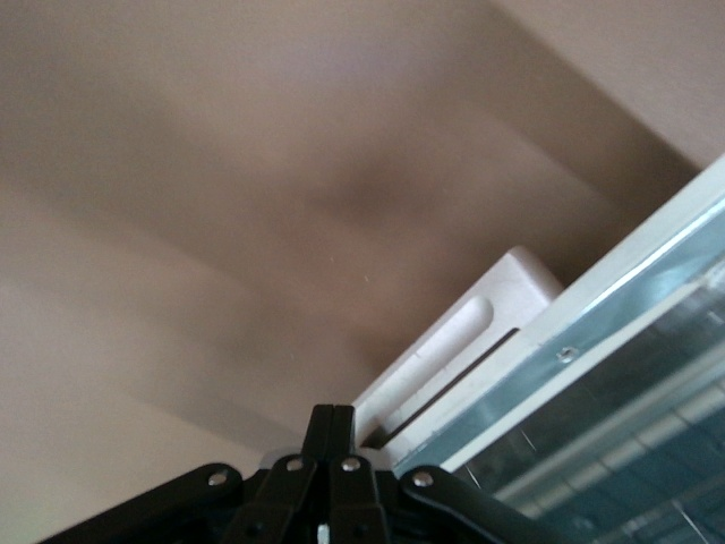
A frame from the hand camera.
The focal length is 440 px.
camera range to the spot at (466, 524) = 9 centimeters
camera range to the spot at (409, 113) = 20 centimeters
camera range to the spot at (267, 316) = 25 centimeters
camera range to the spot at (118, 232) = 23 centimeters
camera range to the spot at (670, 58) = 18 centimeters
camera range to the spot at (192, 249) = 23 centimeters
